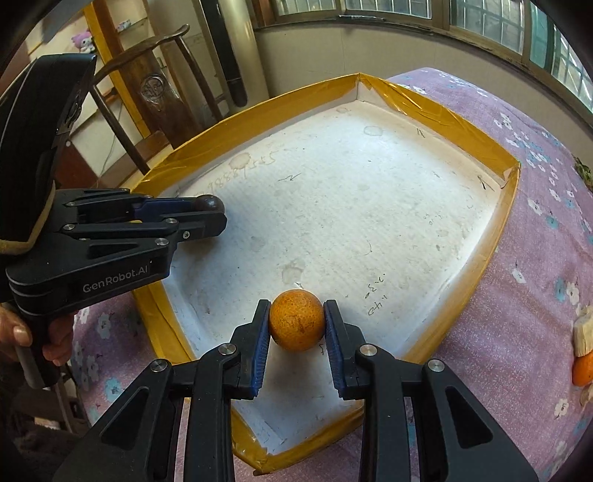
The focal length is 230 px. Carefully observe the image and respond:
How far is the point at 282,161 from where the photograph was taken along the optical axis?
201mm

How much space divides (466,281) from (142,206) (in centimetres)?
21.5

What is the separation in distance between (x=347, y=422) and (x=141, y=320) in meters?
0.159

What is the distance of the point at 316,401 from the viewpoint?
0.104 metres

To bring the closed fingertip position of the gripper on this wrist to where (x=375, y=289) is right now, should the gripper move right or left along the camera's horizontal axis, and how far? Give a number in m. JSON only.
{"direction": "right", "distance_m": 0.049}

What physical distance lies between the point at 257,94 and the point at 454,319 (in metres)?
1.901

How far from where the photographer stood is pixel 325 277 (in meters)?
0.142

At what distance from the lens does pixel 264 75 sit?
1.540 meters

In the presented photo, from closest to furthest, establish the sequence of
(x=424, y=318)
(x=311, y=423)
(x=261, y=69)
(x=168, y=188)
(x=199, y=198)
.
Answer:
(x=311, y=423), (x=424, y=318), (x=199, y=198), (x=168, y=188), (x=261, y=69)

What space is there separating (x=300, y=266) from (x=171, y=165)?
145 millimetres

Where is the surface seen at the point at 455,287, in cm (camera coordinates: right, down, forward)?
(10.5, 2.6, 12.1)

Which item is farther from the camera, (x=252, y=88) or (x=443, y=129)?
(x=252, y=88)

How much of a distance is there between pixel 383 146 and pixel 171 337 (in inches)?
9.36

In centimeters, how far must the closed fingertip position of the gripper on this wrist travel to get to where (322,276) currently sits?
2.8

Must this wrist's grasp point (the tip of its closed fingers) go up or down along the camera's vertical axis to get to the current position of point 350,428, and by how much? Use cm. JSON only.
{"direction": "down", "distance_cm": 4.1}

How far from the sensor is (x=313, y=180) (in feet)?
0.606

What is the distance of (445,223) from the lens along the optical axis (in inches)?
5.93

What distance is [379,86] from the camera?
0.712ft

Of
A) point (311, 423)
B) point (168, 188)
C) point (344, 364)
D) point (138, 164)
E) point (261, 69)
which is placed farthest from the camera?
point (261, 69)

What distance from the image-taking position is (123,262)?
7.2 cm

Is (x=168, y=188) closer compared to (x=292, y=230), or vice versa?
(x=292, y=230)

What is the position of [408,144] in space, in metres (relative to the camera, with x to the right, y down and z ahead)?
(0.120, -0.107, 0.200)

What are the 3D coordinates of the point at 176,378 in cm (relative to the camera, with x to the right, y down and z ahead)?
(-4.2, 4.7, 6.3)

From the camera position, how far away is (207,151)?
19.1 cm

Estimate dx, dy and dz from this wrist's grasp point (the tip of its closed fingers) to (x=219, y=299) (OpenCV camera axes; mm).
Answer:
(-51, -3, 13)
